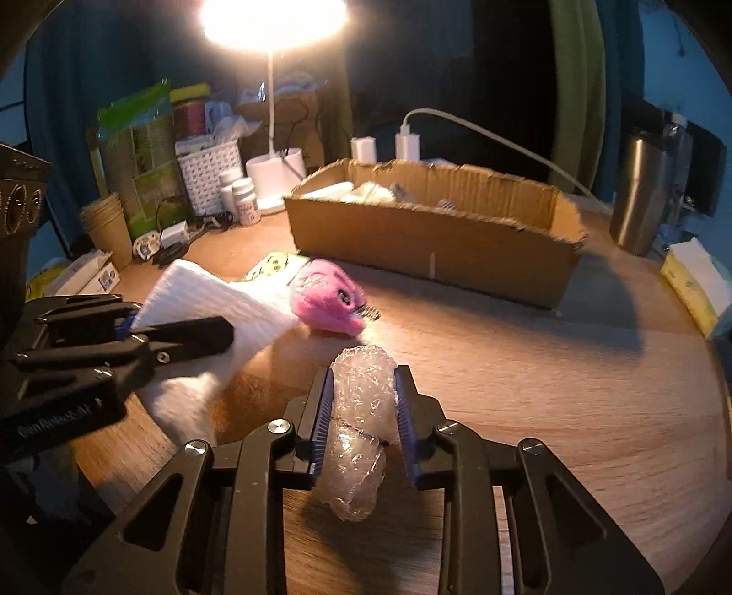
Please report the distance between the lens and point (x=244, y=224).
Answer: 358 millimeters
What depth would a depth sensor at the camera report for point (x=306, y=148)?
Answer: 442 millimeters
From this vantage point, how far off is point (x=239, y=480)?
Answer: 54 millimeters
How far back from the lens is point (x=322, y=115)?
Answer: 443 millimeters
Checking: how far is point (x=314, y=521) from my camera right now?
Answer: 106 millimeters
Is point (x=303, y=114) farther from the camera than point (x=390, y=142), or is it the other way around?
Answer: point (x=390, y=142)
